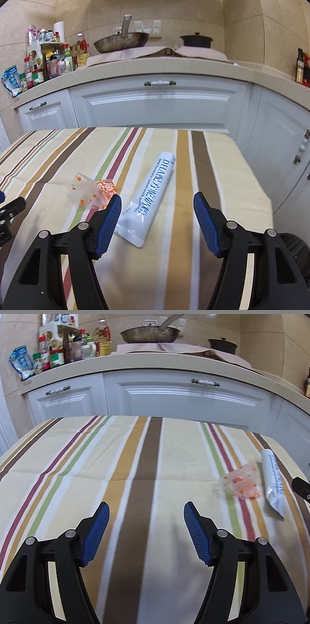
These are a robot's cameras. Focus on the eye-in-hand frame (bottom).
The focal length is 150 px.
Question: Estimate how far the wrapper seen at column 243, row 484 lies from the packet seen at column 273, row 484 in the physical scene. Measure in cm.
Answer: around 7.5 centimetres

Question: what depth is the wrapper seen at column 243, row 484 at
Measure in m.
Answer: around 0.153 metres

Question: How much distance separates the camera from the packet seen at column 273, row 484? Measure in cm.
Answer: around 16.9 centimetres

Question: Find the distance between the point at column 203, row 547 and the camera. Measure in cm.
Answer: around 7.5 centimetres

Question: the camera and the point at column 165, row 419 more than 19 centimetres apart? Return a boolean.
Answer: true

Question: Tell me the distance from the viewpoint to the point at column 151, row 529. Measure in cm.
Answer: around 14.7 centimetres

